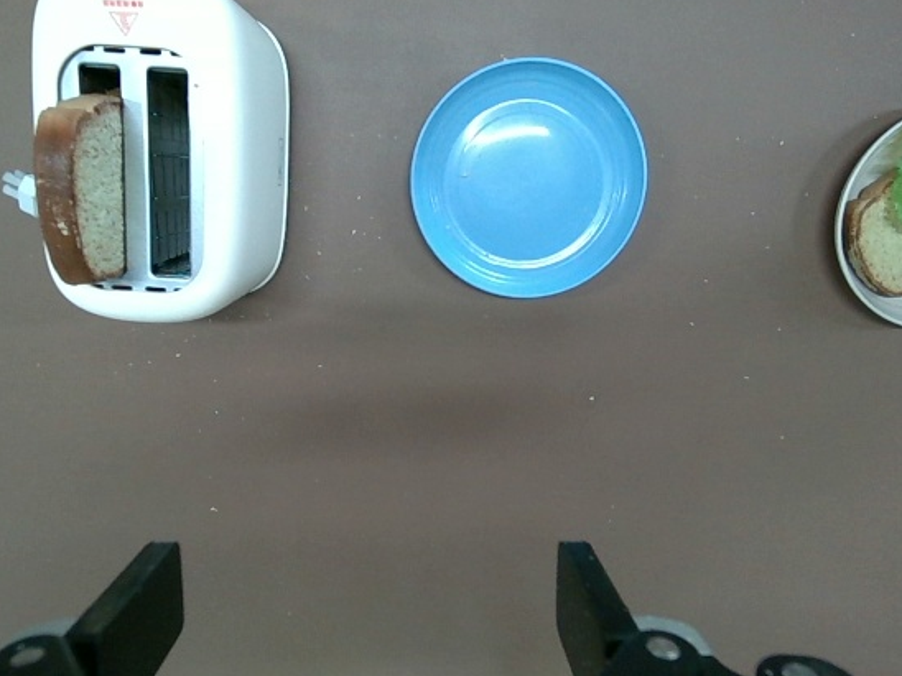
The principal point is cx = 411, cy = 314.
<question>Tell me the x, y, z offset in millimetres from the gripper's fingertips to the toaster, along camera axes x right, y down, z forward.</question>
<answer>(-148, -231, 213)</answer>
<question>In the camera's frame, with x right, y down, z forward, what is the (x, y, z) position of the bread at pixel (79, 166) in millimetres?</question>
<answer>(-176, -79, 337)</answer>
